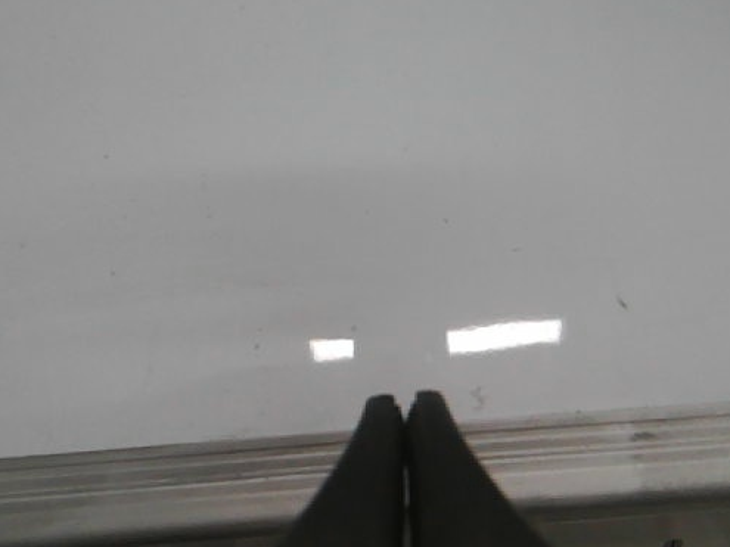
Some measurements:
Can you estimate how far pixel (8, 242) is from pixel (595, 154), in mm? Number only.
140
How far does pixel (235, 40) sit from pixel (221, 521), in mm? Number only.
112
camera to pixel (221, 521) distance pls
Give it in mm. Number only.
169
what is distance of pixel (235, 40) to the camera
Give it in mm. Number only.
173
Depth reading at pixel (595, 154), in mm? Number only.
170
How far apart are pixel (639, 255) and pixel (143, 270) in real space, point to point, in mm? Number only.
117
